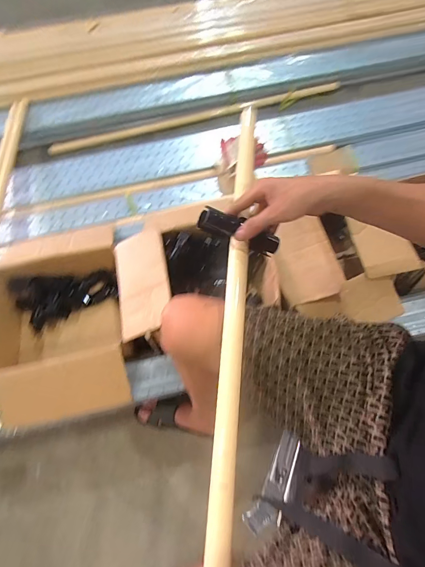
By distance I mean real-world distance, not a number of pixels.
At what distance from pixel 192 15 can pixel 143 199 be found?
34.71 inches

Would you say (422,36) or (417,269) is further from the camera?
(422,36)

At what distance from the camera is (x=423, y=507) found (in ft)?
1.056

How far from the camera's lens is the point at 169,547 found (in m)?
0.772

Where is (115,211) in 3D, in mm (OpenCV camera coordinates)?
(-307, -228, 1045)

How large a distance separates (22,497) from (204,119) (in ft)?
4.535

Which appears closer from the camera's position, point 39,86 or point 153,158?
point 153,158

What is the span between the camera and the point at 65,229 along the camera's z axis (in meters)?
1.012

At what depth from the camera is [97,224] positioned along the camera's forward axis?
104.0 cm

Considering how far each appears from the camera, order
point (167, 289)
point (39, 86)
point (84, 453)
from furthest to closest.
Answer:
point (39, 86)
point (84, 453)
point (167, 289)

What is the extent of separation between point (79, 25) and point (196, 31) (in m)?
0.482

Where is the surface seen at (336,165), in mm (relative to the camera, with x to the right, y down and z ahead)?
(419, -397, 1108)

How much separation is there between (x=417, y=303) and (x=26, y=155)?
1.428 meters

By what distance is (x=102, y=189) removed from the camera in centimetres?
112.0

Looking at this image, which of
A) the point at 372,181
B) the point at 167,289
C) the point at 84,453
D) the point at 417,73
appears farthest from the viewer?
the point at 417,73

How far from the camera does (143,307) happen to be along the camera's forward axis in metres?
0.765

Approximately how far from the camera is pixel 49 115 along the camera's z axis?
120.6 centimetres

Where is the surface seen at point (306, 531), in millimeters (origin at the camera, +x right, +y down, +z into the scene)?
(124, 325, 421)

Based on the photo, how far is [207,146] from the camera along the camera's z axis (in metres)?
1.172

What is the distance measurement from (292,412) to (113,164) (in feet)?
3.244

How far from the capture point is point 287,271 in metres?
0.797

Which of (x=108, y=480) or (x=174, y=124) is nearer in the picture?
(x=108, y=480)

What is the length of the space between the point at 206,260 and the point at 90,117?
2.528ft
